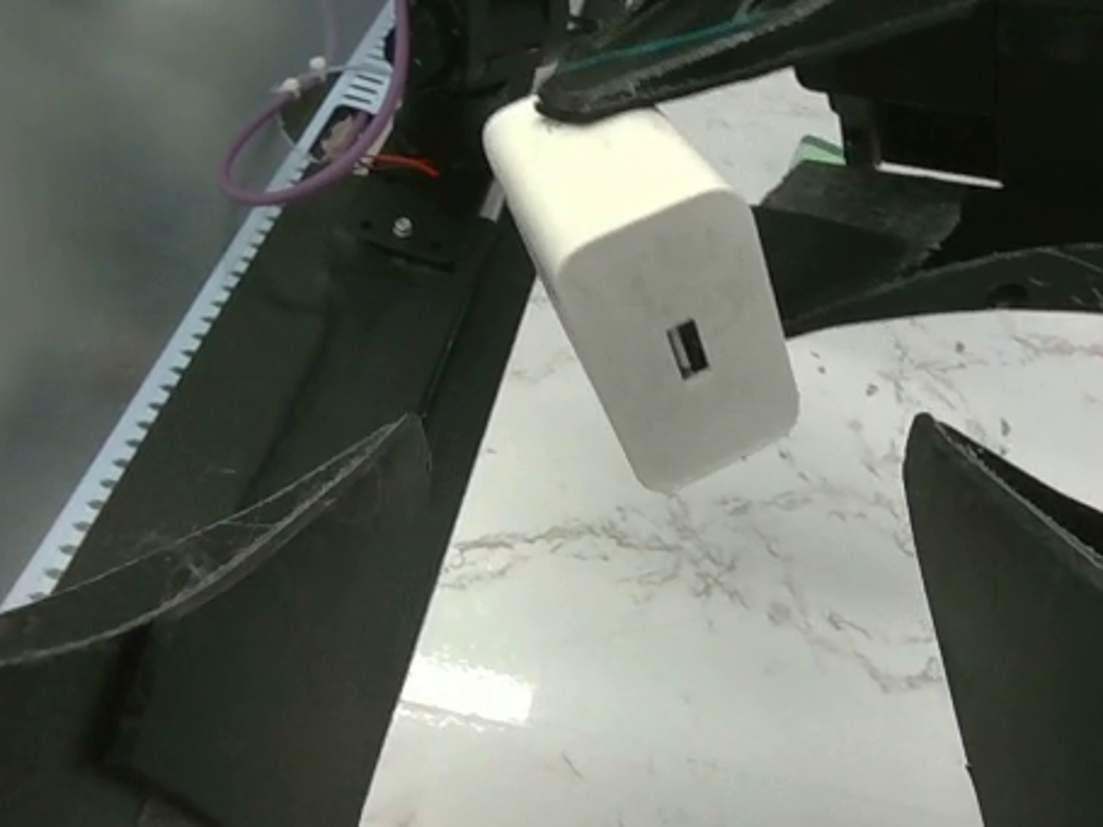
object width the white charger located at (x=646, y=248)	3.2 centimetres
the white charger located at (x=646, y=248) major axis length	6.2 centimetres
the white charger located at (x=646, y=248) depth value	13.6 centimetres
